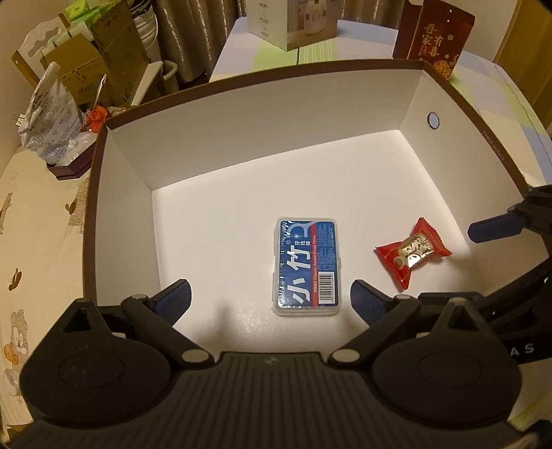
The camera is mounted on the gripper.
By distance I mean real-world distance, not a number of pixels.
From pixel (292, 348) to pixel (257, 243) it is 11 centimeters.
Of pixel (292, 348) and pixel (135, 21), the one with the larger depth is pixel (135, 21).
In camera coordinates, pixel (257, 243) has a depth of 25 centimeters.
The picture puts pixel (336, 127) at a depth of 28 centimeters.
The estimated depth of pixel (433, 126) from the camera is 24 centimeters.
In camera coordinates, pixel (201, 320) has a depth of 22 centimeters.
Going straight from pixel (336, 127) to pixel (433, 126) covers 12 centimeters.
